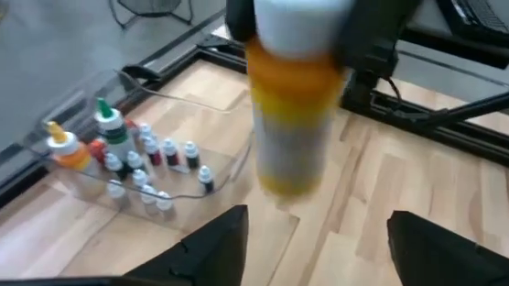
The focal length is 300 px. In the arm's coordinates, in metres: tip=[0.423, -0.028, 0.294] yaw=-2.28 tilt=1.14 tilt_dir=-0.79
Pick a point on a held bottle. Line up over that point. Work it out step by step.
Held bottle: pixel (292, 120)
Where the gripper would land: below the picture
Offset right in the picture ≈ -0.016 m
Offset up in the picture ≈ 0.016 m
Picture right, in the arm's axes = (cos(yaw), sin(yaw)) = (cos(-2.28), sin(-2.28)) = (-0.651, -0.759)
Picture up, in the arm's axes = (-sin(yaw), cos(yaw)) = (0.759, -0.651)
Move = offset right · picture right + offset up · picture up = -0.016 · (-0.651, -0.759) + 0.016 · (0.759, -0.651) = (0.023, 0.002) m
New position = tip + move = (0.423, -0.028) + (0.023, 0.002) = (0.446, -0.026) m
Distance to move = √(0.023² + 0.002²) = 0.023 m
Lined up before moving (within 0.02 m)? 0.023 ≥ 0.02, so no
